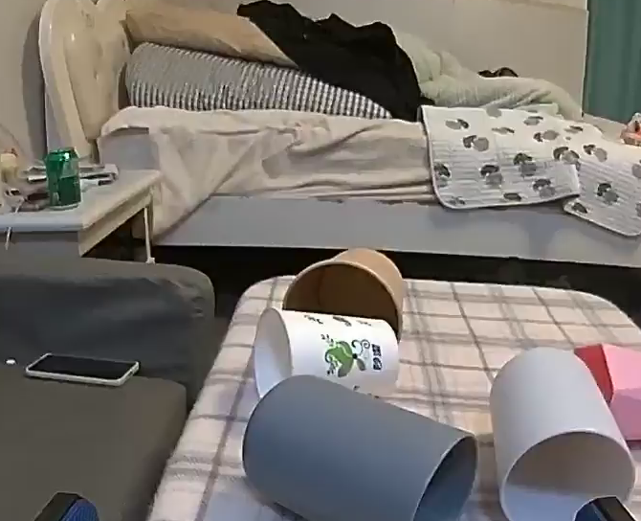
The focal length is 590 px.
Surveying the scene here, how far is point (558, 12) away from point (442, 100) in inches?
55.89

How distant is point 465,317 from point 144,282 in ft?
1.558

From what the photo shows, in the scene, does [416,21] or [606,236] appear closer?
[606,236]

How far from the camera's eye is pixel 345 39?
5.751 ft

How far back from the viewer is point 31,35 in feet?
4.564

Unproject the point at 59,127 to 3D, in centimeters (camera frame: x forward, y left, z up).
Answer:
(148.6, 71.1, 37.9)

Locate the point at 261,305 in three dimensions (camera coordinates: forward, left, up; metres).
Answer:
(0.560, 0.056, -0.042)

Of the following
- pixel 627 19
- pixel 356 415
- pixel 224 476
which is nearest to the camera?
pixel 356 415

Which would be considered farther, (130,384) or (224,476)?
(130,384)

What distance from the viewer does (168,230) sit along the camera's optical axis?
5.149 ft

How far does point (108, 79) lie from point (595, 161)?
4.628 feet

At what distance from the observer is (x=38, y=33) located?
1.351 metres

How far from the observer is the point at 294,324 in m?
0.360

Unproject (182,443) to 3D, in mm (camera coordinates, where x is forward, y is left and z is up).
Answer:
(348, 87, -113)

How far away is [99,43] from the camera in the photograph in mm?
1607

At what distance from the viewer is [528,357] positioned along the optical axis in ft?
1.073

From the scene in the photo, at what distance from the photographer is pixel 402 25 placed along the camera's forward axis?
2.785 m

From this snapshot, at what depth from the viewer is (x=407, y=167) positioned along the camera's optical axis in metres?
1.541

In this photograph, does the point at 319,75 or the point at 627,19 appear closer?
the point at 319,75

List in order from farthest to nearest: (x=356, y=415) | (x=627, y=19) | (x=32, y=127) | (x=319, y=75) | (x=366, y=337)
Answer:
(x=627, y=19)
(x=319, y=75)
(x=32, y=127)
(x=366, y=337)
(x=356, y=415)

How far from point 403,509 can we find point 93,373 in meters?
0.678

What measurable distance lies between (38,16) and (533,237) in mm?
1504

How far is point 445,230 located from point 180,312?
0.904 meters
